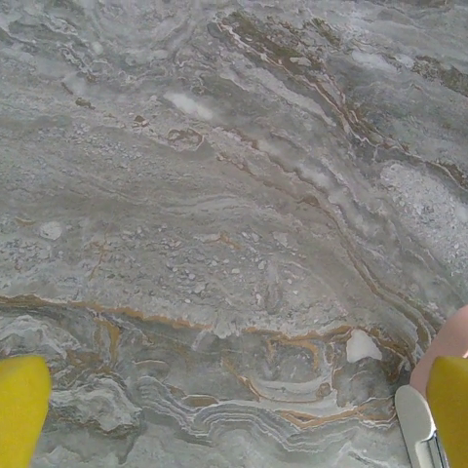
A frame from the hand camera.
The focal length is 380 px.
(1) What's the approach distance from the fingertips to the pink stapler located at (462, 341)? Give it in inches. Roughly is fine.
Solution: 2 in.
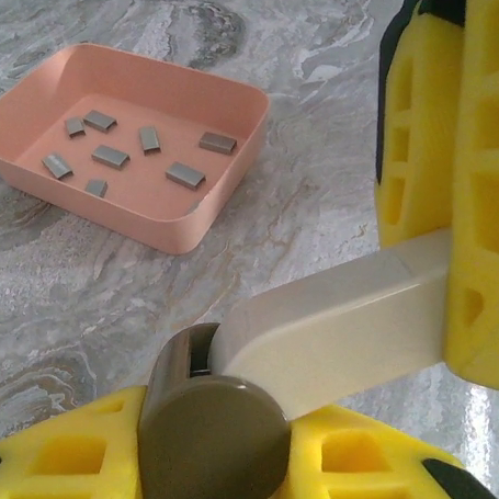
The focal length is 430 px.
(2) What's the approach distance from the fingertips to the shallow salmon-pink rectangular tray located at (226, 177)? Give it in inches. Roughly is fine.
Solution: 7 in.
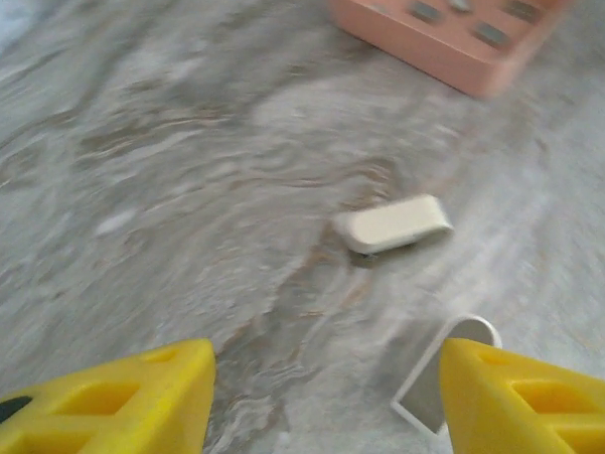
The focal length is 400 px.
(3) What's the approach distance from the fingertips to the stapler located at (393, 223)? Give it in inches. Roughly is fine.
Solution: 5 in.
